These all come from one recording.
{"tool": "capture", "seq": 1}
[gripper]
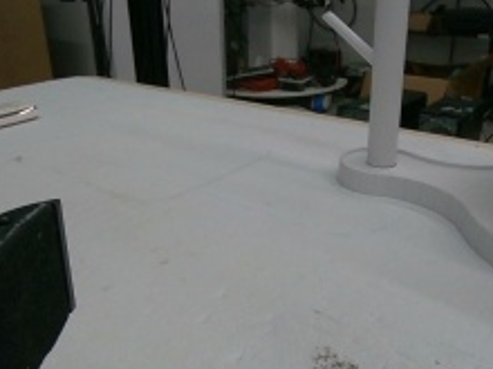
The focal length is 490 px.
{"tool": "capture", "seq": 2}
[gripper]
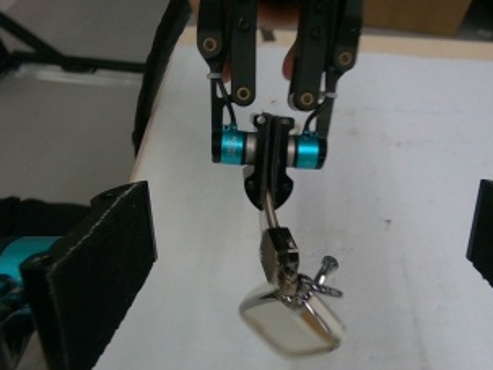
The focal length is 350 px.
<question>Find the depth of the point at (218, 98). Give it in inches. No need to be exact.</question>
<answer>Maybe 6 inches.</answer>
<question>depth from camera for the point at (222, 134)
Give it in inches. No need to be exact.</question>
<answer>6 inches or so.</answer>
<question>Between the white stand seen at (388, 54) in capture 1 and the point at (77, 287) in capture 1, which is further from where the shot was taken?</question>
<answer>The white stand seen at (388, 54) in capture 1 is further away.</answer>
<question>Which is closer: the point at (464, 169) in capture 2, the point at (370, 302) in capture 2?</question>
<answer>The point at (370, 302) in capture 2.</answer>
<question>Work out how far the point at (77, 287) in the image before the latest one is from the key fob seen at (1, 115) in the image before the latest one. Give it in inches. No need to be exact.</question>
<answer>About 14 inches.</answer>
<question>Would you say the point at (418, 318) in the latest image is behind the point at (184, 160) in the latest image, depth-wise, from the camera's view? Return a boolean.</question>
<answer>False</answer>
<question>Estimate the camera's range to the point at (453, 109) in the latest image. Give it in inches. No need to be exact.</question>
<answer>Its depth is about 19 inches.</answer>
